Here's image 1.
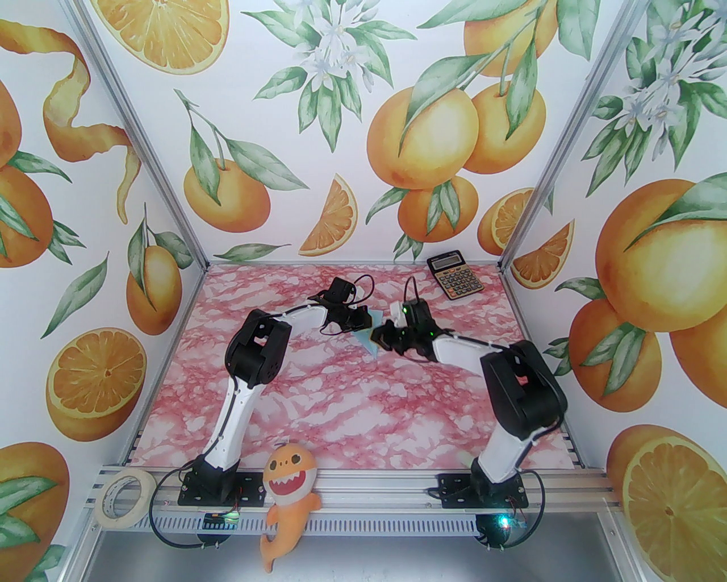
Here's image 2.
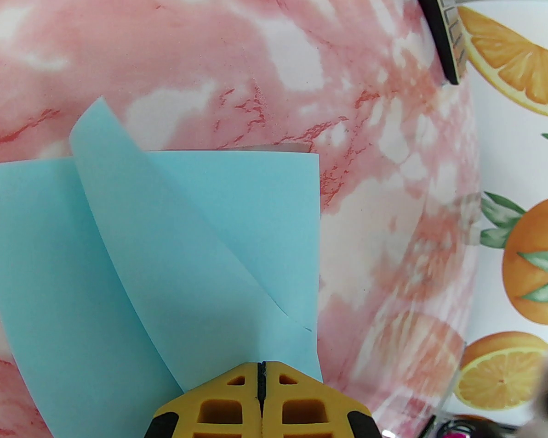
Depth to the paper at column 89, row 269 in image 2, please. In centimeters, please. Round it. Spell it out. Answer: Six centimetres
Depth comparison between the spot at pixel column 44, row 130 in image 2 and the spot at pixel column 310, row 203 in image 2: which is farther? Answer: The spot at pixel column 310, row 203 in image 2
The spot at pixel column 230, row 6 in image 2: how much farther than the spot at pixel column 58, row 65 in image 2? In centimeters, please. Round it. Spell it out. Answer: Three centimetres
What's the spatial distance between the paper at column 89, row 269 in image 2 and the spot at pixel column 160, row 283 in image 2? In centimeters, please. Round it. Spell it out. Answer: Two centimetres
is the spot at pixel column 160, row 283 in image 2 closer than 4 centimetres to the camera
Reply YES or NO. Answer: NO
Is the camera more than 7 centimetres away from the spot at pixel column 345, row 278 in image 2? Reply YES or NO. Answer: YES
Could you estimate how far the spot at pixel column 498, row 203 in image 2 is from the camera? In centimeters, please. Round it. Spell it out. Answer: Forty-five centimetres
